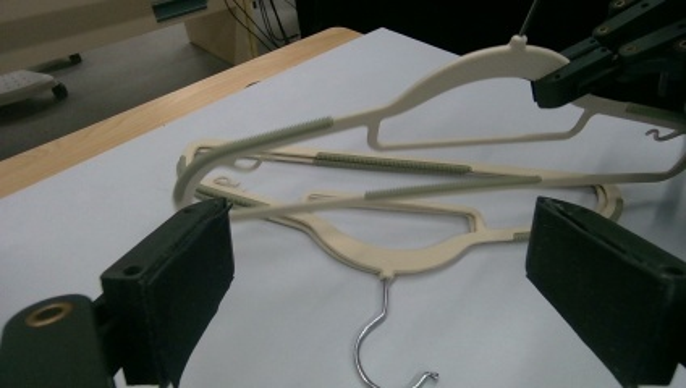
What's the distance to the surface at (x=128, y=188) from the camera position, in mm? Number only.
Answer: 325
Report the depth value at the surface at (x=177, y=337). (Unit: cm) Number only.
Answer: 6.9
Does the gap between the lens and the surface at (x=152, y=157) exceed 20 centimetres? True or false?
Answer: True
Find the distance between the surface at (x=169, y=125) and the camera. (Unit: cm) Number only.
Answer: 39.2
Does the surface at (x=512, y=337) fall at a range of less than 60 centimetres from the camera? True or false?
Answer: True
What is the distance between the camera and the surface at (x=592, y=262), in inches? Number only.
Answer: 2.9
